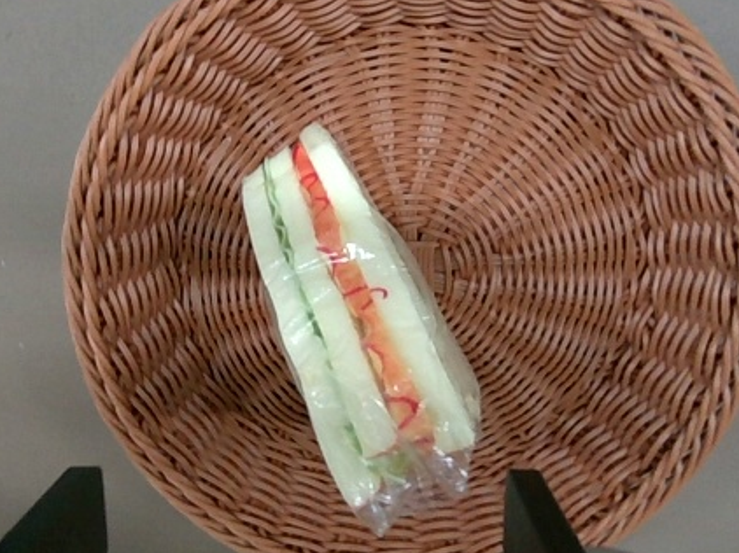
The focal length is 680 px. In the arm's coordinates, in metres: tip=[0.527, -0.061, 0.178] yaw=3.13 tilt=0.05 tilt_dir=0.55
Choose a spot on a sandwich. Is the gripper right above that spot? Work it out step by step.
Sandwich: at (356, 326)
Going straight down, the gripper lands at: (332, 378)
Error right in the image ~ 0.008 m
Error up in the image ~ 0.015 m
Image right, in the arm's axes = (cos(yaw), sin(yaw)) = (cos(3.13), sin(3.13)) = (-1.000, 0.012)
Image up, in the arm's axes = (-sin(yaw), cos(yaw)) = (-0.012, -1.000)
Move = error right * image right + error up * image up = 0.008 * (-1.000, 0.012) + 0.015 * (-0.012, -1.000) = (-0.008, -0.015) m
New position = tip + move = (0.527, -0.061) + (-0.008, -0.015) = (0.519, -0.076) m
Length of the move = sqrt((-0.008)**2 + (-0.015)**2) = 0.017 m
Lined up (within 0.02 m)? 0.017 < 0.02, so yes
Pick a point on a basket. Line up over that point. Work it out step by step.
Basket: at (584, 221)
Going straight down, the gripper lands at: (332, 378)
Error right in the image ~ 0.109 m
Error up in the image ~ 0.041 m
Image right, in the arm's axes = (cos(yaw), sin(yaw)) = (cos(3.13), sin(3.13)) = (-1.000, 0.012)
Image up, in the arm's axes = (-sin(yaw), cos(yaw)) = (-0.012, -1.000)
Move = error right * image right + error up * image up = 0.109 * (-1.000, 0.012) + 0.041 * (-0.012, -1.000) = (-0.109, -0.040) m
New position = tip + move = (0.527, -0.061) + (-0.109, -0.040) = (0.418, -0.101) m
Length of the move = sqrt((-0.109)**2 + (-0.040)**2) = 0.116 m
Already lined up (within 0.02 m)? 0.116 >= 0.02, so no
